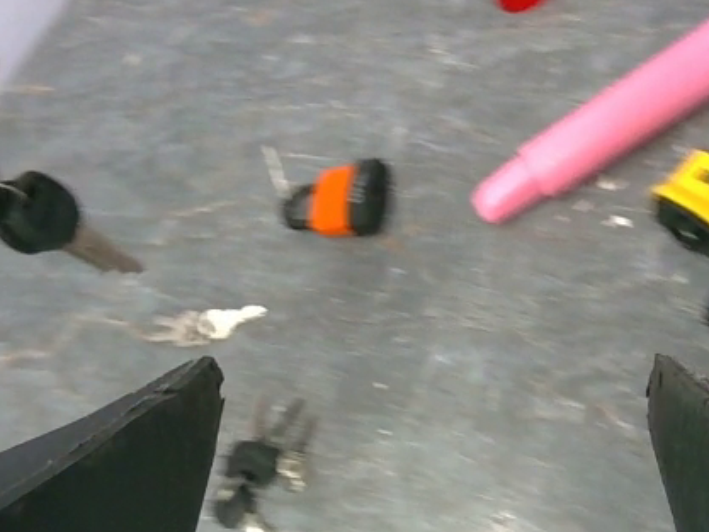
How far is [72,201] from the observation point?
0.295 meters

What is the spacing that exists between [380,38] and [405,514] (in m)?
0.326

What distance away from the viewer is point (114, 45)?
0.675 m

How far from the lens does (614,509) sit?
0.316 metres

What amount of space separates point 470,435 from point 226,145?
0.292 meters

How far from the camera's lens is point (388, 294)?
0.424 meters

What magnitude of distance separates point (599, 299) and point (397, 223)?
0.439 feet

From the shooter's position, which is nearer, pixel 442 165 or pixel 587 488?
pixel 587 488

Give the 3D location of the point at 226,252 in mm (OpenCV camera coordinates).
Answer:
(-82, -9, 498)

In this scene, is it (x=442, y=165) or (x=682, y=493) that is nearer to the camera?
(x=682, y=493)

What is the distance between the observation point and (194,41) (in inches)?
24.49

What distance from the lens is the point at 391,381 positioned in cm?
39.8

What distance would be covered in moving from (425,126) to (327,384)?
17.4 centimetres

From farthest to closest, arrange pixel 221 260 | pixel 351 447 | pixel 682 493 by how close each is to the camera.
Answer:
pixel 221 260
pixel 351 447
pixel 682 493

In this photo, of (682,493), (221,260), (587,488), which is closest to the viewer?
(682,493)

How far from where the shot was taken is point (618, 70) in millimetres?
417

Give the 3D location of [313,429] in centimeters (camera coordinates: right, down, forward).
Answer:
(-2.1, 9.0, 40.7)

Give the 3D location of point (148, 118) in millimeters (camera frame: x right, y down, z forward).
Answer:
(-159, -116, 603)

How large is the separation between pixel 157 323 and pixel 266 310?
0.278 ft

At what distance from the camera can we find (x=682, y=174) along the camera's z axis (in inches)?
13.43

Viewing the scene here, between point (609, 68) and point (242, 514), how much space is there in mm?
327

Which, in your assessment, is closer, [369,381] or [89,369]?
[369,381]

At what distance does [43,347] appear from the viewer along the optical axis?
21.30 inches
